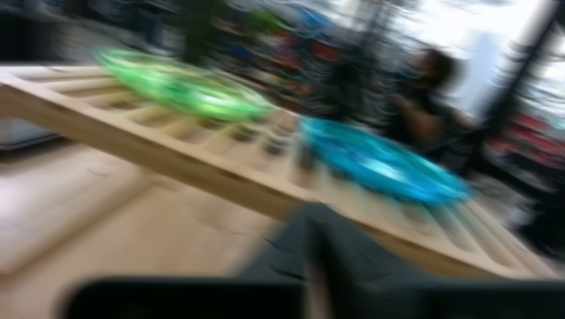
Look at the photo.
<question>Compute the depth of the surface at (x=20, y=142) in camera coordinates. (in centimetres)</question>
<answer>42.2 centimeters</answer>
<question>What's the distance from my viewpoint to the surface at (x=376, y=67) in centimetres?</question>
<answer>61.3 centimeters</answer>
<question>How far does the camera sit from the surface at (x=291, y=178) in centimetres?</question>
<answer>19.9 centimeters</answer>
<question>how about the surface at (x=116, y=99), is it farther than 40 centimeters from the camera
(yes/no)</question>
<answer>no</answer>
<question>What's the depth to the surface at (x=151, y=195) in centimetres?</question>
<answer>43.5 centimeters</answer>
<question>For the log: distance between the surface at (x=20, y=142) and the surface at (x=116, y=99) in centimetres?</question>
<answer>31.1 centimeters</answer>
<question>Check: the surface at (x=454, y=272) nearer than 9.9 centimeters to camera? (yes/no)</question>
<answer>no</answer>
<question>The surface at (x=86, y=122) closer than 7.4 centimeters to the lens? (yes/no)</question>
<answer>no</answer>
